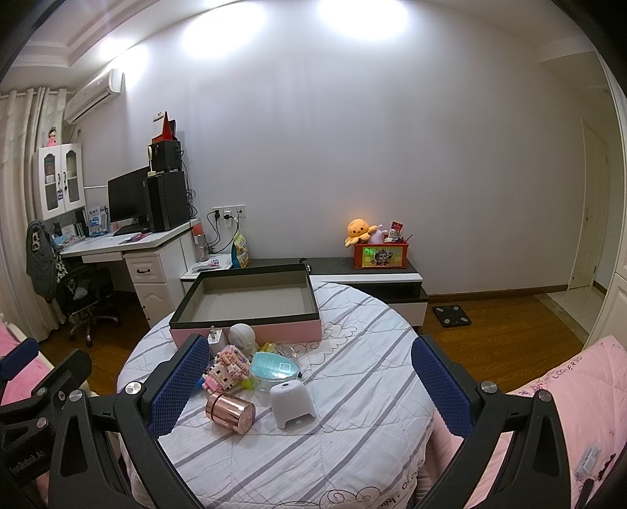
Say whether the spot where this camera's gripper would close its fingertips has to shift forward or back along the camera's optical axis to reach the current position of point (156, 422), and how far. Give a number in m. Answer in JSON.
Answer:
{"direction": "back", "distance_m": 0.073}

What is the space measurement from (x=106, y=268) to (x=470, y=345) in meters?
2.86

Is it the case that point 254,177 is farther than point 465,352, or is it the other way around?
point 254,177

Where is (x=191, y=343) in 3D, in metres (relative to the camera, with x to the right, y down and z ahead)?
(-0.051, 0.032, 0.093)

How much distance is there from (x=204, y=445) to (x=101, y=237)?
211.0 cm

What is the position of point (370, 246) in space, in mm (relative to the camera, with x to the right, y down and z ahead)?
(364, -128, 1392)

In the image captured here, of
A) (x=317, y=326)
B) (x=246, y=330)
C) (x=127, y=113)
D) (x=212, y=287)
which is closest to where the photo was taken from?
(x=246, y=330)

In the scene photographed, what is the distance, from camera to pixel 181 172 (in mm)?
1374

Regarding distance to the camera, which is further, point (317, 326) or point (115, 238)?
point (115, 238)

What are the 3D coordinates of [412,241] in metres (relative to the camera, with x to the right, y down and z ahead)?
(0.728, -0.188, 1.578)

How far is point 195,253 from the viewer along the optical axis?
1557mm

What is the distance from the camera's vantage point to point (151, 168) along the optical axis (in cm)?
118.5

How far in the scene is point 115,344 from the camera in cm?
132.3

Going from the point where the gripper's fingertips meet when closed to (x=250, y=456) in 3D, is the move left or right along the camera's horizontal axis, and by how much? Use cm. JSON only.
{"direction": "left", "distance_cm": 6.9}

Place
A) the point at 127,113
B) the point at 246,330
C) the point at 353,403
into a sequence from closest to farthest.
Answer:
the point at 353,403 < the point at 246,330 < the point at 127,113

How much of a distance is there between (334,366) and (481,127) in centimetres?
191.4

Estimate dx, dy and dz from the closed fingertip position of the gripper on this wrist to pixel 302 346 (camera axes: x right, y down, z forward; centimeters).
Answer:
(-1.2, 10.0, 28.0)

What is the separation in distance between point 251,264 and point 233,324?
122.1cm

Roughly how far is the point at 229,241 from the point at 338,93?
1.26 m

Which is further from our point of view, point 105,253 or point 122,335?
point 122,335

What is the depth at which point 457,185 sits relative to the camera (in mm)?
1394

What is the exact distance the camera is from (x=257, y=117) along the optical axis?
1.32 metres

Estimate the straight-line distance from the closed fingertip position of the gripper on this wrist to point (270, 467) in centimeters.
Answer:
20.6

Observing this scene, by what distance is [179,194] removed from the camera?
54.64 inches

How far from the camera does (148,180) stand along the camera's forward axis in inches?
45.98

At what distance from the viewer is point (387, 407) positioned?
0.893 ft

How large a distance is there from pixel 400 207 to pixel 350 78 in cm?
93.9
